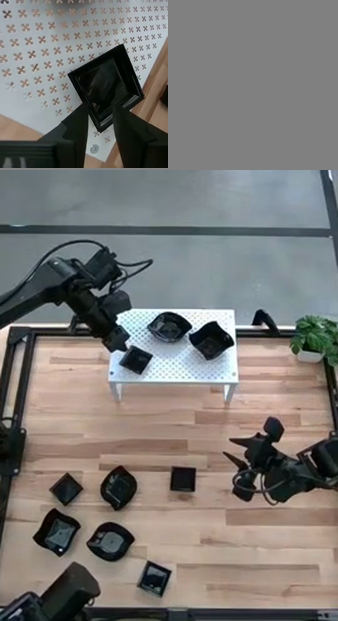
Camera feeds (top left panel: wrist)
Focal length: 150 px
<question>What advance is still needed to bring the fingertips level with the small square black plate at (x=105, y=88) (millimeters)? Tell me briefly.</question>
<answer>Approx. 45 millimetres.</answer>
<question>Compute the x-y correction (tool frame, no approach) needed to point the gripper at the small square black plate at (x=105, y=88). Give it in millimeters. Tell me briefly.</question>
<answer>Just 5 millimetres right and 0 millimetres up.</answer>
